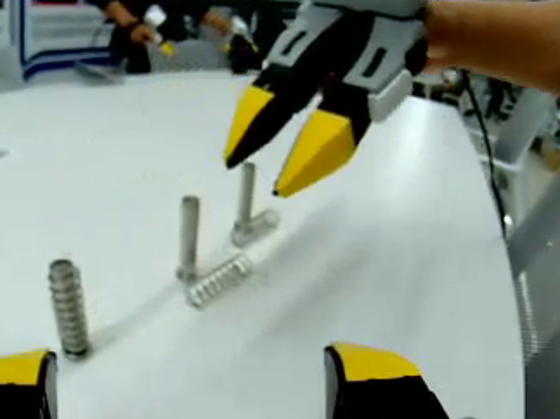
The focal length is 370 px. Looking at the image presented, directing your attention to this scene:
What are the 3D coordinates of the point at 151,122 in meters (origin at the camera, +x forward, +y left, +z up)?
(0.596, 0.219, 0.152)

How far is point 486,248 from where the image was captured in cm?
33.2

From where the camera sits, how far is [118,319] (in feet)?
0.62

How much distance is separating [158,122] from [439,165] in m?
0.49

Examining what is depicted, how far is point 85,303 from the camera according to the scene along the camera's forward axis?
7.61 inches

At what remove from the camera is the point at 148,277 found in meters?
0.23

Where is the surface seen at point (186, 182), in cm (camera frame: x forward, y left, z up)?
(37.9, 9.8, 2.8)

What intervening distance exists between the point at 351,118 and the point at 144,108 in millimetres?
621

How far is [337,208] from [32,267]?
28.1 cm

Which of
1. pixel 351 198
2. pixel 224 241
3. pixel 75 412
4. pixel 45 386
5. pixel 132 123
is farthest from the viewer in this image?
pixel 132 123

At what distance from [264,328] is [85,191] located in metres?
0.23

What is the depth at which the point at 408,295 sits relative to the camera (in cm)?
25.5

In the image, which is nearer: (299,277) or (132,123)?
(299,277)

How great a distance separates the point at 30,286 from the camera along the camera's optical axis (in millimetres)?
192

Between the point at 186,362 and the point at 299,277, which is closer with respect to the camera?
the point at 186,362

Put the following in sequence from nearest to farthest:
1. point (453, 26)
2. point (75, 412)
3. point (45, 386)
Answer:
1. point (45, 386)
2. point (75, 412)
3. point (453, 26)

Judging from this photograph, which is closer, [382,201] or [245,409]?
[245,409]

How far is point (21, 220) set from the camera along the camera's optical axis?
0.831 ft

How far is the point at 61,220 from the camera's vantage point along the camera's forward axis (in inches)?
10.53

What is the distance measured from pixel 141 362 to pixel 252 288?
0.09 m

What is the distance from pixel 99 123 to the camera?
0.55 meters

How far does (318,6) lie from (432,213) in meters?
0.26

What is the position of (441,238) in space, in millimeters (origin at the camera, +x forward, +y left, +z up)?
(341, -162, -30)
